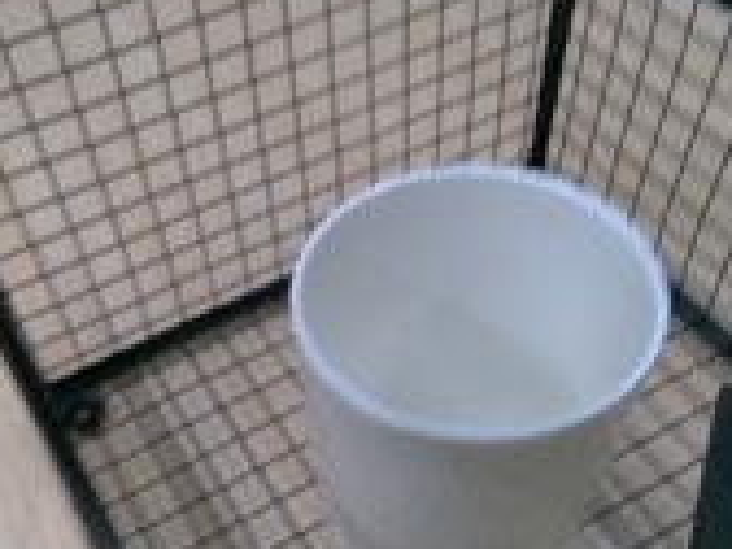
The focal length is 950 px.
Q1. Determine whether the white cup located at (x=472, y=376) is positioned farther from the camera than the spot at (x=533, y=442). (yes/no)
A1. yes

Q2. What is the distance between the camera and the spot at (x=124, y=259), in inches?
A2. Depth: 13.8 inches.

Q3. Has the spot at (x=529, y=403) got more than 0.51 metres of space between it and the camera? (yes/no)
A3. no

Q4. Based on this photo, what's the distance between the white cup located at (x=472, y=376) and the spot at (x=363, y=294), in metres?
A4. Looks like 0.045 metres.

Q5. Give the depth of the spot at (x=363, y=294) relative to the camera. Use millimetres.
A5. Looks like 229 millimetres.

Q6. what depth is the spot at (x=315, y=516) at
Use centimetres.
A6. Somewhere near 27.9 centimetres.

